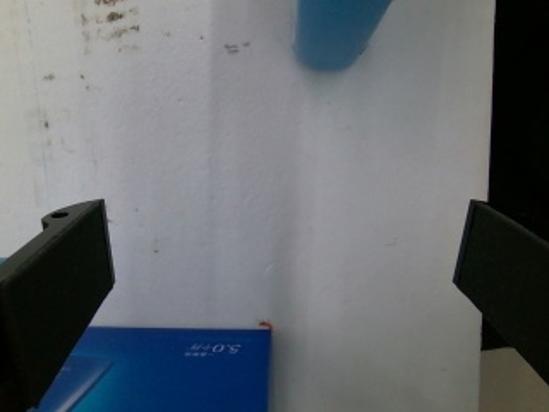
Q1. Depth estimate for pixel column 453, row 376, please.
A. 13.6 cm
B. 26.4 cm
A1. B

Q2. I'd like to know which is nearer the camera: pixel column 335, row 33 or pixel column 136, row 318.
A. pixel column 136, row 318
B. pixel column 335, row 33
A2. B

Q3. For this image, determine the depth of pixel column 259, row 354.
A. 22.8 cm
B. 47.0 cm
A3. A

Q4. Could you estimate how far pixel column 232, row 325 is from the camera?
A. 26.1 cm
B. 46.0 cm
C. 81.4 cm
D. 14.7 cm
A4. A

